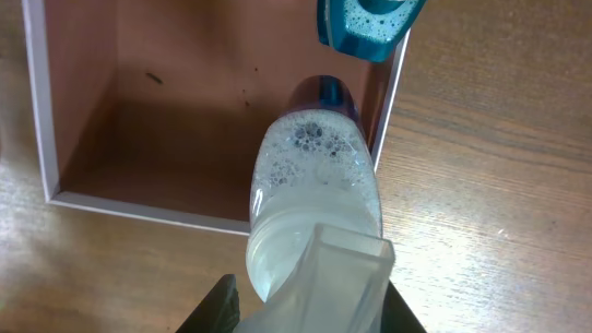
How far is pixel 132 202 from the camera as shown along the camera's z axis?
8.90 inches

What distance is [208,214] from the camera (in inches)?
9.07

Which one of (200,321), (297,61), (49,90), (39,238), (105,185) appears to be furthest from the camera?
(39,238)

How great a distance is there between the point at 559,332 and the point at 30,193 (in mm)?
521

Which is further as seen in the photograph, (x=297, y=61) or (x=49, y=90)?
(x=297, y=61)

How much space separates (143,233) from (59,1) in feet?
0.663

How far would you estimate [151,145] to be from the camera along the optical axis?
0.291m

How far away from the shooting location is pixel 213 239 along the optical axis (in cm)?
32.4

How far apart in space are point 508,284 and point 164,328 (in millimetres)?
341

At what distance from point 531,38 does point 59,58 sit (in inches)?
12.41

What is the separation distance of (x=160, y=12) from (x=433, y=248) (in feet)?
0.983

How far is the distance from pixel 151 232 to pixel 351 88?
0.218 metres

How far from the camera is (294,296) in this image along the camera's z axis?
0.077 m

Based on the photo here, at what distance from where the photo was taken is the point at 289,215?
0.118m

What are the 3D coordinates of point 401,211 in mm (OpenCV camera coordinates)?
(91, 39, 310)

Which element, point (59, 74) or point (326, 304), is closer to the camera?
point (326, 304)

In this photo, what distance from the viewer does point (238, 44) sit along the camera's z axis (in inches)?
10.37

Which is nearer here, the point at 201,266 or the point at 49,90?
the point at 49,90

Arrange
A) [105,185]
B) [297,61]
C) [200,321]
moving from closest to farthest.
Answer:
[200,321] < [105,185] < [297,61]

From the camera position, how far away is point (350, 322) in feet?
0.245

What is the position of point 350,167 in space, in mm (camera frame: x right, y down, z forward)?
(20, 0, 130)

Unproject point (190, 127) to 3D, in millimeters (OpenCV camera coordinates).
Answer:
(-86, -32, 286)

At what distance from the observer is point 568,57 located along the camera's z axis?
0.864ft
